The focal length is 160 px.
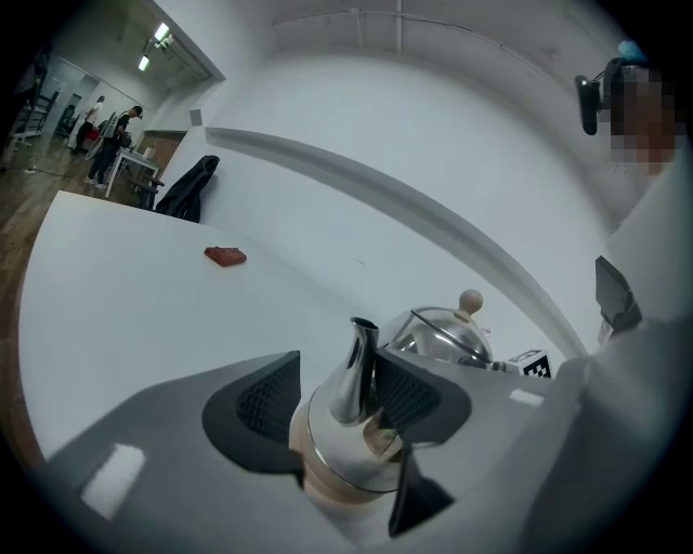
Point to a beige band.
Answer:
[331, 491]

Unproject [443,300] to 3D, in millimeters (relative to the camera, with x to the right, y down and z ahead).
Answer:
(602, 156, 920)

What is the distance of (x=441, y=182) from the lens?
77.9 centimetres

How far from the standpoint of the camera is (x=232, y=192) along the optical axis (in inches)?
46.84

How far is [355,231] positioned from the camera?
3.312 feet

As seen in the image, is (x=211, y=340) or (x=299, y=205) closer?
(x=211, y=340)

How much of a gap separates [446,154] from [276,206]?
1201mm

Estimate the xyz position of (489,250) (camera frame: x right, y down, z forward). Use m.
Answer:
(0.893, -0.154, 0.817)

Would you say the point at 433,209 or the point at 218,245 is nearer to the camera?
the point at 218,245

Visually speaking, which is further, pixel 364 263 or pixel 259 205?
pixel 259 205

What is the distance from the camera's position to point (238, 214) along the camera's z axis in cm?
117.4

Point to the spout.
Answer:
[352,368]

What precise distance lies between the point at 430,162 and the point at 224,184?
1.703 metres

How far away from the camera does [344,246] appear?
1.023 metres

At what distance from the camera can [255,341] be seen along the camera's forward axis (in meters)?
0.259

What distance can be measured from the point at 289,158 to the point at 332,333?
1.321 metres

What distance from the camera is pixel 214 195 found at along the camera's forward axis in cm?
123.3

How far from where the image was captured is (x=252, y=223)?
1.146 meters

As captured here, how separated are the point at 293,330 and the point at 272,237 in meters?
0.951
